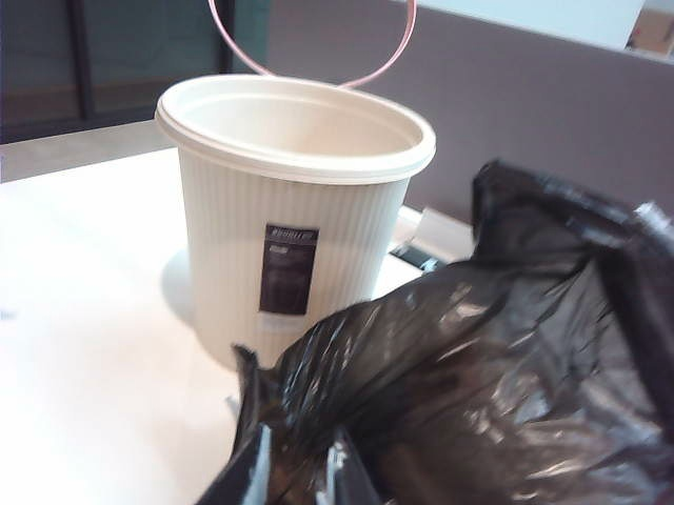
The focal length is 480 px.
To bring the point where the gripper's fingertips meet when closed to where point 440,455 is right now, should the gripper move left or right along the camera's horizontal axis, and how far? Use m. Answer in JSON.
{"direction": "right", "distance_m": 0.066}

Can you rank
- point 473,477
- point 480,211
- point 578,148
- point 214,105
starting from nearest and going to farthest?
point 473,477 → point 480,211 → point 214,105 → point 578,148

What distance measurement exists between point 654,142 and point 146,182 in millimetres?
759

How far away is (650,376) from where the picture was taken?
0.273 meters

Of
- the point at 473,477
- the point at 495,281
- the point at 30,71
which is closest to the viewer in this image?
the point at 473,477

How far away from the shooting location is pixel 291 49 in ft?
2.927

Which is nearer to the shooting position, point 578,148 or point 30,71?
point 578,148

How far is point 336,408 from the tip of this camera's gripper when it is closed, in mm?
217

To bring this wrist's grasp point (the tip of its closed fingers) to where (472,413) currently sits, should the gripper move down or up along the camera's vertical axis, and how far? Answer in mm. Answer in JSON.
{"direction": "down", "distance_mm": 58}

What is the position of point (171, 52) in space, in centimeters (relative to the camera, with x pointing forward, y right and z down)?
(311.9, -111.4, -128.9)

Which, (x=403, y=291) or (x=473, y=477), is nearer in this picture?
(x=473, y=477)

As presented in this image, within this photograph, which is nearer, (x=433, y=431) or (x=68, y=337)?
(x=433, y=431)

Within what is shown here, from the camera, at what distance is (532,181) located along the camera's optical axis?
301mm

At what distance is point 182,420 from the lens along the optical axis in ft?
1.443

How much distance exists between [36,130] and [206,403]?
114.73 inches

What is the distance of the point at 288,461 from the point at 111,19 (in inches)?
123.16

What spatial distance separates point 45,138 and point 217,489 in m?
3.272

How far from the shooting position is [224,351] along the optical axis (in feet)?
1.626

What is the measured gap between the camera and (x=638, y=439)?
0.271 metres

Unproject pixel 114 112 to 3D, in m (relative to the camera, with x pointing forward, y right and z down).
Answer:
(3.027, -1.438, -0.874)

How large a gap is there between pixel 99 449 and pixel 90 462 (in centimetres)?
1.2

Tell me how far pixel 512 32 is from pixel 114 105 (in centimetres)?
295.9

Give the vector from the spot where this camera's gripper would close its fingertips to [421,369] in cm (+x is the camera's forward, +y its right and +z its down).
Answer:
(20.7, 5.9, 3.8)

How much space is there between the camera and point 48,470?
38.0 cm

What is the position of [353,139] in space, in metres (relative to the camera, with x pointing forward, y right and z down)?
(0.547, 0.012, -0.127)

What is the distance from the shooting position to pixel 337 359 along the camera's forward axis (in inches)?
12.56

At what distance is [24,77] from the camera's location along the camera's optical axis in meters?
2.562
